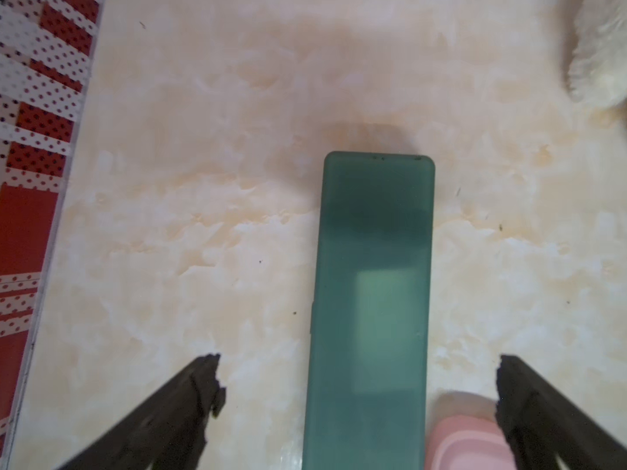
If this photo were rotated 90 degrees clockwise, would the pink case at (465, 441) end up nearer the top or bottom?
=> bottom
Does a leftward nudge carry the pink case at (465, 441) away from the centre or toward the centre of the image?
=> toward the centre
